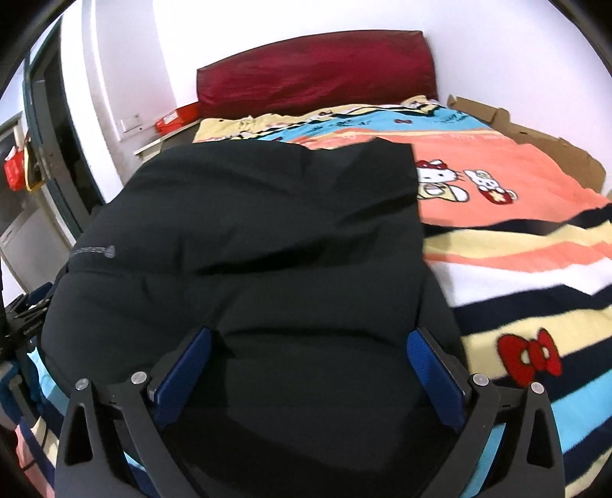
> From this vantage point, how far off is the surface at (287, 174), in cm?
About 16.9 centimeters.
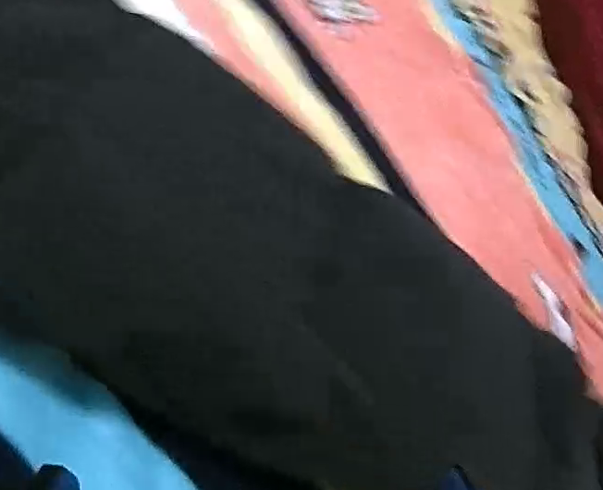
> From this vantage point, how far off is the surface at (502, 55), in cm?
About 112.6 centimeters.
